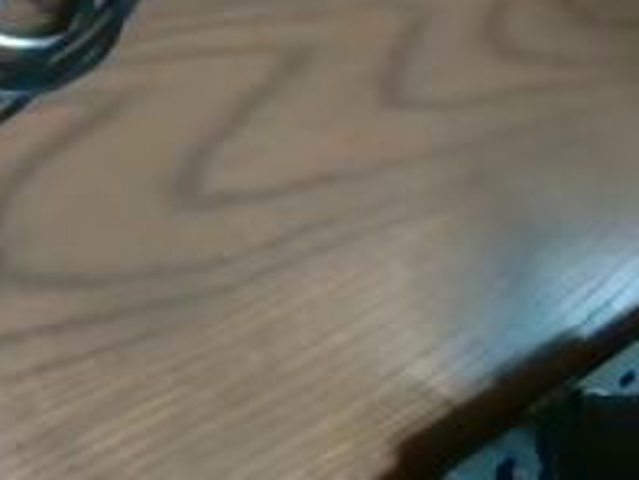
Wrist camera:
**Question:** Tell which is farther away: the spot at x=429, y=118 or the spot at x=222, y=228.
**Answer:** spot at x=429, y=118

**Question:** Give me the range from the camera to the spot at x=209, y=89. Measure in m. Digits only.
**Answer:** 0.461

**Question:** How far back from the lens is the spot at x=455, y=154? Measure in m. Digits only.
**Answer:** 0.561

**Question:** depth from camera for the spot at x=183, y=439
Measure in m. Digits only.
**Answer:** 0.430

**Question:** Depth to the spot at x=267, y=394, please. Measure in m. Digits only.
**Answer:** 0.461

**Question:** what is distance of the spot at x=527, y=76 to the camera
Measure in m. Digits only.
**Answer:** 0.609

